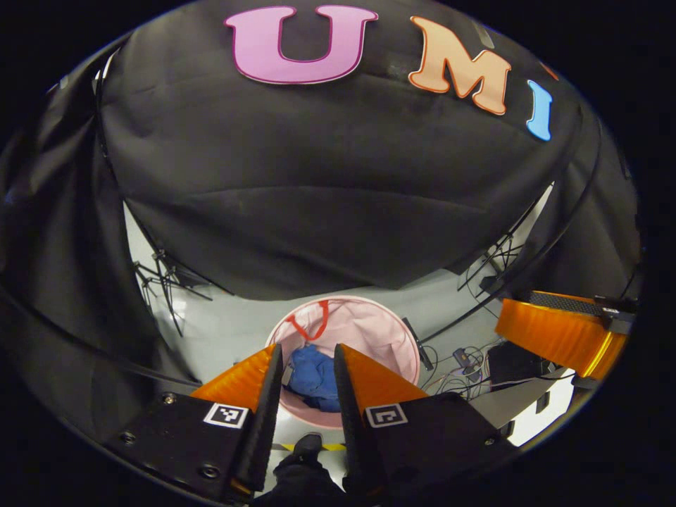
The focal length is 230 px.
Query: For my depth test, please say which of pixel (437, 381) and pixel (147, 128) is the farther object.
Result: pixel (437, 381)
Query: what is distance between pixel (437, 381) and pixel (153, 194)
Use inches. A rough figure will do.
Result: approx. 57 in
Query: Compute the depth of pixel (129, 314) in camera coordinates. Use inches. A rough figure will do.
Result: approx. 17 in
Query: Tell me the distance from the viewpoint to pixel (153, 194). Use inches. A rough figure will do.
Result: approx. 16 in
